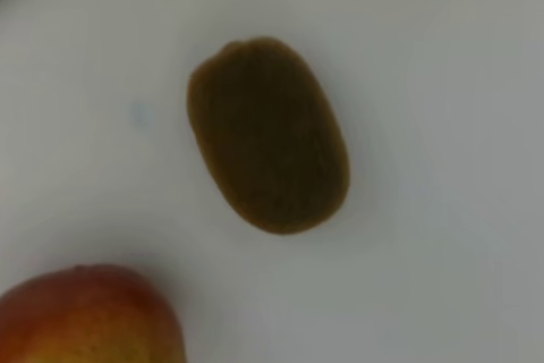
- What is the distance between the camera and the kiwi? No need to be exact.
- ~10 inches.
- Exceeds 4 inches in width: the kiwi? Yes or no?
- No.
